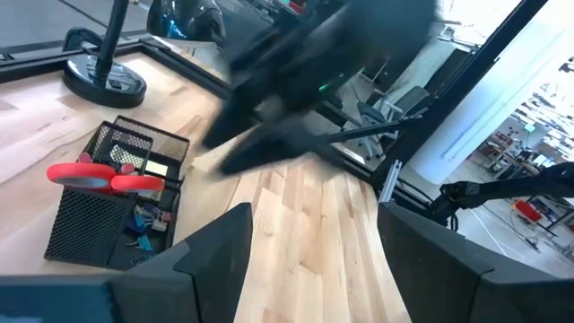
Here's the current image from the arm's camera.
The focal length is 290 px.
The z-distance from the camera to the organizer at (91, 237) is 26.1cm.
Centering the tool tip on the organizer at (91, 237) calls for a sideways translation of 19.1cm to the left.
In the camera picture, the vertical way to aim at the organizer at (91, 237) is down.
